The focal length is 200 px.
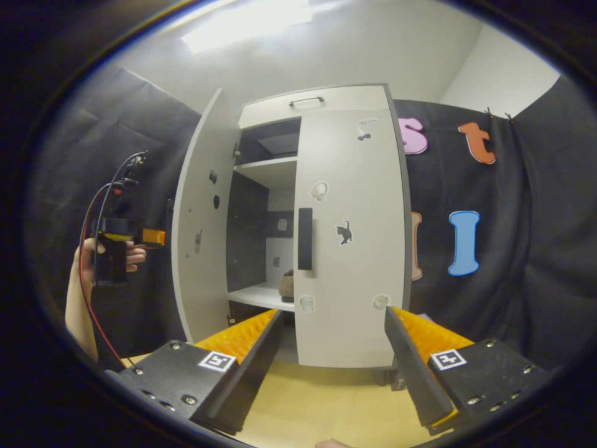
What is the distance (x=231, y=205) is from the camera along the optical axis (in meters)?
0.620

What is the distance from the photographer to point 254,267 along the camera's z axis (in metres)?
0.747

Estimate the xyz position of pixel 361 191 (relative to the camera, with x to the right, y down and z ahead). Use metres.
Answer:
(0.143, -0.086, 0.436)

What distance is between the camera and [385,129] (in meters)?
0.441

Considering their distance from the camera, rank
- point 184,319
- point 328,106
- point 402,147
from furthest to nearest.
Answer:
point 328,106
point 402,147
point 184,319

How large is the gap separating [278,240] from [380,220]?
49.4 cm

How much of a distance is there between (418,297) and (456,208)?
482 mm

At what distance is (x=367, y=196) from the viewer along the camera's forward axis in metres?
0.432

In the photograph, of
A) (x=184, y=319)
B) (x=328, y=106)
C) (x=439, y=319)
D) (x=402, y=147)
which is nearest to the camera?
(x=184, y=319)

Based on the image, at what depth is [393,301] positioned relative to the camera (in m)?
0.388

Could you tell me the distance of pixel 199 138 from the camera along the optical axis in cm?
44.4

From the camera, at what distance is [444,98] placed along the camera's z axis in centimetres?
135.8

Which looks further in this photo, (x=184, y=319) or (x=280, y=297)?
(x=280, y=297)

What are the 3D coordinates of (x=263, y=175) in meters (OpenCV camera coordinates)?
(-0.131, -0.198, 0.697)

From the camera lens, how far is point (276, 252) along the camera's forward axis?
2.712 feet

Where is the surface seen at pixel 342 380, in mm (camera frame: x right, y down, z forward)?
(106, 555, 429)

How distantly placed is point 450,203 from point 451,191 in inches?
2.49

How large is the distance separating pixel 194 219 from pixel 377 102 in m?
0.649

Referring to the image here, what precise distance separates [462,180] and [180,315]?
1.163 m

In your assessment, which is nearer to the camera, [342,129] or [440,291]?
[342,129]

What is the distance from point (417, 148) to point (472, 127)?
40.1 centimetres

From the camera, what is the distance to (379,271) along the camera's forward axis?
15.98 inches

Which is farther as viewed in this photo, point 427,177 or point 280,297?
point 427,177
